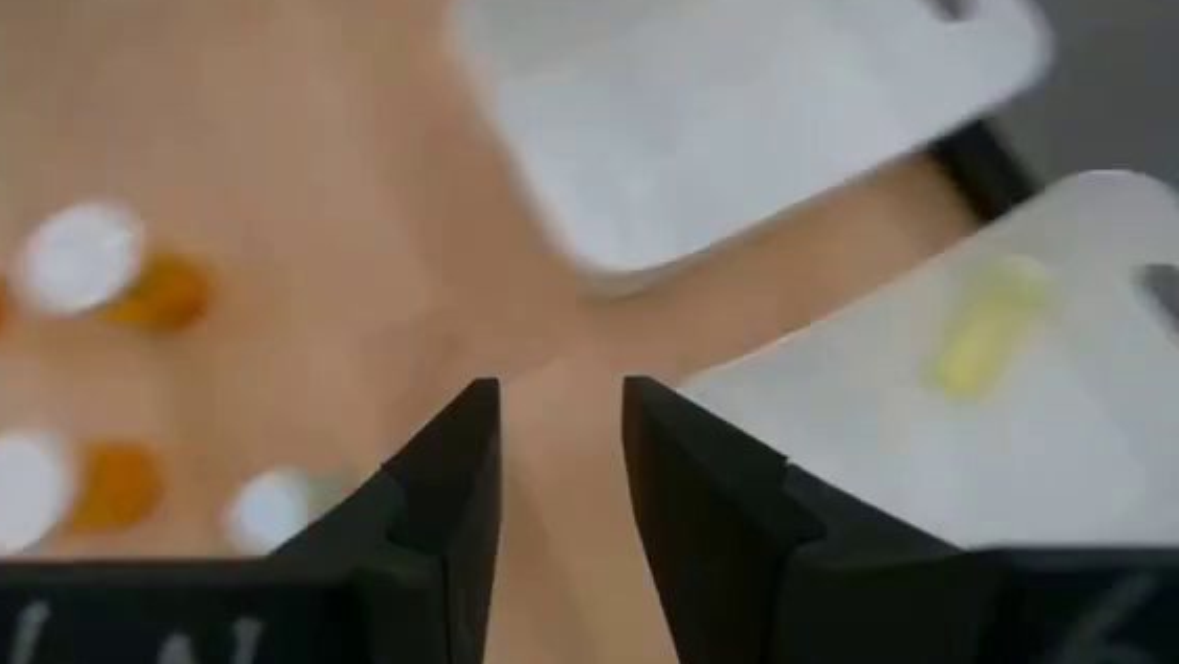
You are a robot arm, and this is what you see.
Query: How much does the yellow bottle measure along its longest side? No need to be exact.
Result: 65 mm
